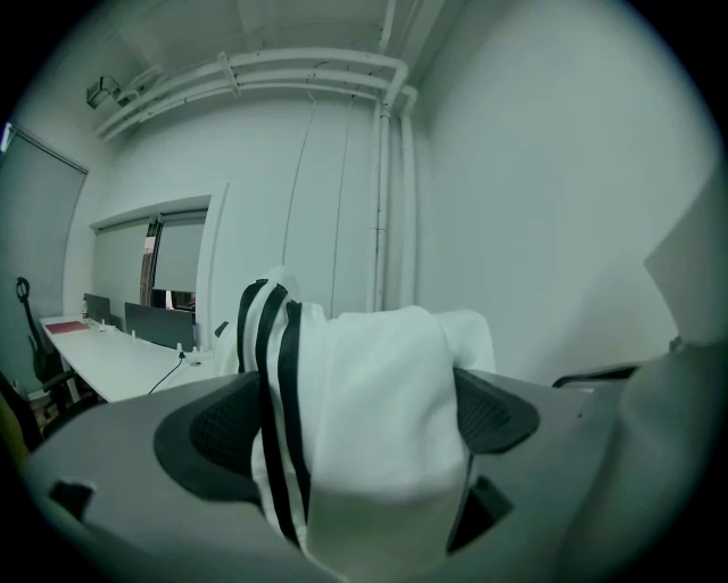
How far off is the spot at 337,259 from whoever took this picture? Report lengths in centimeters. 99.8 cm
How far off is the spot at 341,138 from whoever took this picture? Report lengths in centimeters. 100.0 cm
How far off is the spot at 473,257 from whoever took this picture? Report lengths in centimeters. 81.2 cm
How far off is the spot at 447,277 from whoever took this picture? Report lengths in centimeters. 101.8 cm
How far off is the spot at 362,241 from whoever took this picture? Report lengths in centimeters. 102.7 cm
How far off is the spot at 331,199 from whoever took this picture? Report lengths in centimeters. 99.1 cm
